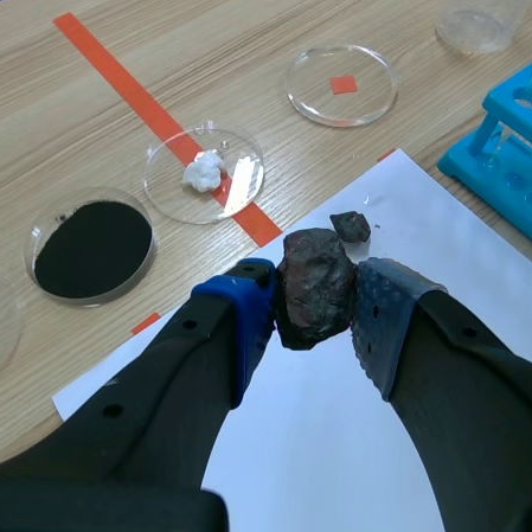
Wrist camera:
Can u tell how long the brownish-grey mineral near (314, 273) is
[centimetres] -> 3.6 centimetres.
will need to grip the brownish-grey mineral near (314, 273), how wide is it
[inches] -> Probably around 0.9 inches.
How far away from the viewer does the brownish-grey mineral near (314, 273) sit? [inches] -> The brownish-grey mineral near (314, 273) sits about 5.5 inches away.
